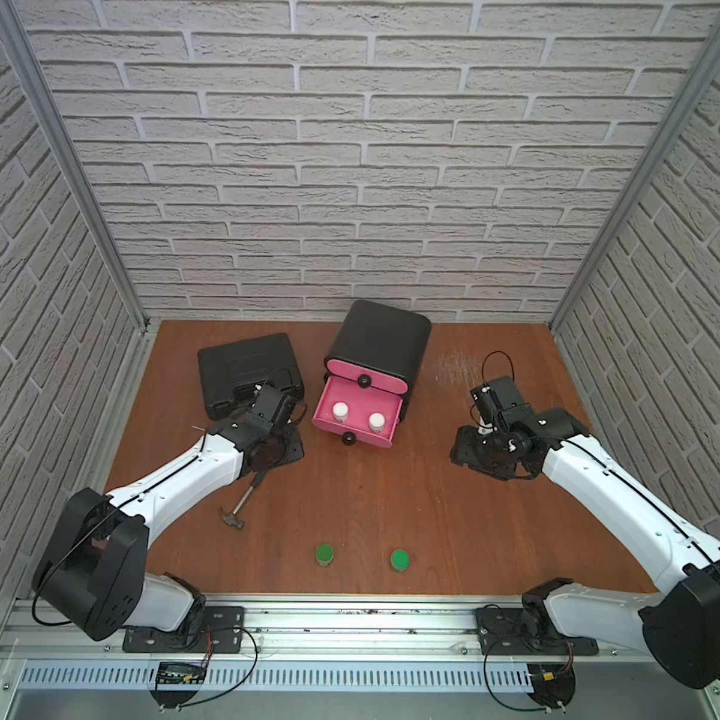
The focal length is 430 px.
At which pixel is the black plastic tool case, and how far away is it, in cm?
(221, 369), 105.6 cm
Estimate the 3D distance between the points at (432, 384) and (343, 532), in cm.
44.0
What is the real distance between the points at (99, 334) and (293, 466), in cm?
57.3
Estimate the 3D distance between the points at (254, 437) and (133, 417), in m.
0.54
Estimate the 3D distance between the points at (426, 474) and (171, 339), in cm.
76.2
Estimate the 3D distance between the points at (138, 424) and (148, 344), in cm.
26.5
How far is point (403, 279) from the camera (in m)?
1.16
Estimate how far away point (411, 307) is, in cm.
123.4
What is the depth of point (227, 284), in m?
1.17
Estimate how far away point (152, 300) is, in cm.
121.6
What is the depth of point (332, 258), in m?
1.11
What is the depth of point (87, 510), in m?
0.44
